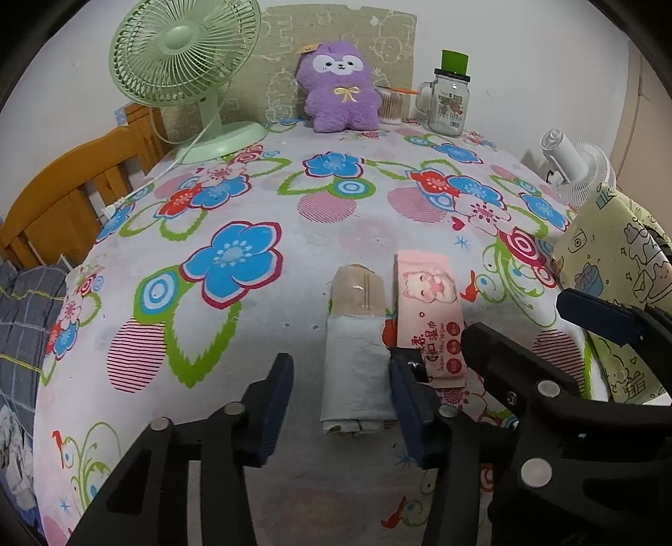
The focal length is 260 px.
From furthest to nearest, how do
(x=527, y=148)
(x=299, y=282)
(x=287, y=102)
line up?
(x=527, y=148) → (x=287, y=102) → (x=299, y=282)

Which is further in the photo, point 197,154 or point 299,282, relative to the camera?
point 197,154

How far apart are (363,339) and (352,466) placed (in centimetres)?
6.2

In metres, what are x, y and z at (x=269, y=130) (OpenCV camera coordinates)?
(-0.134, -0.313, 0.411)

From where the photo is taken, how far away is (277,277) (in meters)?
0.171

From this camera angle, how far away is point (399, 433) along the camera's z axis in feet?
0.359

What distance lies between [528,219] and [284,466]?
32.3cm

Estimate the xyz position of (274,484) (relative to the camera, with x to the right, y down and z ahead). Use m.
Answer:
(-0.030, 0.088, 0.093)

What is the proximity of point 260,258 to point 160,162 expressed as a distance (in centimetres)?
40.6

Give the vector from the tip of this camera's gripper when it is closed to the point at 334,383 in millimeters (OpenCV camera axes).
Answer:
(-2, 5, -21)

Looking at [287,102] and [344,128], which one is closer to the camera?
[344,128]

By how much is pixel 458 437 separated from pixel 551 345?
137 millimetres

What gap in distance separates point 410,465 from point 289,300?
11.7 centimetres

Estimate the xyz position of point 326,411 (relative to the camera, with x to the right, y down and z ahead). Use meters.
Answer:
(-0.005, 0.050, 0.103)

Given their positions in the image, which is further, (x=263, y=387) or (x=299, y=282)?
(x=299, y=282)

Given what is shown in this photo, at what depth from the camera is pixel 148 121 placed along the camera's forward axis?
0.330 meters

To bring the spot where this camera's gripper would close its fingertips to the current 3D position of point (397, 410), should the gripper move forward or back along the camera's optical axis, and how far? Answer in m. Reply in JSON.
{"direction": "back", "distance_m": 0.033}

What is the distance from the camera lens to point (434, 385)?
12.3cm

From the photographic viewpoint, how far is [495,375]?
0.068 metres

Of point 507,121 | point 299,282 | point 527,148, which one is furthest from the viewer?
point 527,148

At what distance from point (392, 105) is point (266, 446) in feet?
1.815

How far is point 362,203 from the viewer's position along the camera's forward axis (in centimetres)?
22.9

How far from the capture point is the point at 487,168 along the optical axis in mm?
315

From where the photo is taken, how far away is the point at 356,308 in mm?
135

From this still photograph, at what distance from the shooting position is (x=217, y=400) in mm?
118

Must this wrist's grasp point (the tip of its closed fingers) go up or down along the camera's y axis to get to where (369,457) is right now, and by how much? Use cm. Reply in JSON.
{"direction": "down", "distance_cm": 4.1}

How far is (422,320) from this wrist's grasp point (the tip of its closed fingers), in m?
0.052
